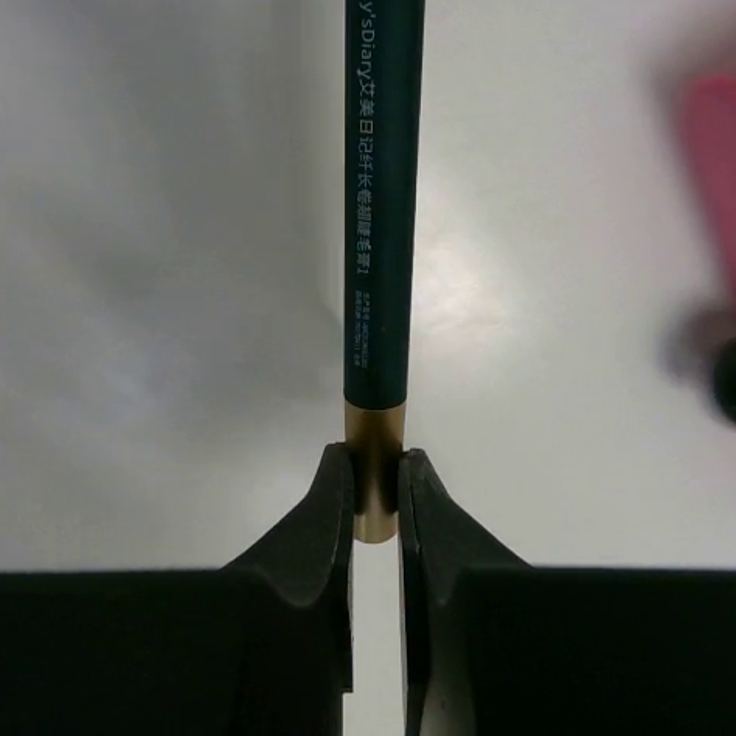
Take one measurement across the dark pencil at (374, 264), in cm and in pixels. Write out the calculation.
Real size ≈ 1.3 cm
Opposite edges: (345, 264), (411, 266)
Size in pixels = √((411 − 345)² + (266 − 264)²) = 66 px
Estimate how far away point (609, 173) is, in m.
0.17
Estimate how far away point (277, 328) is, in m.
0.17
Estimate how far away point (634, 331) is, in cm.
19.5
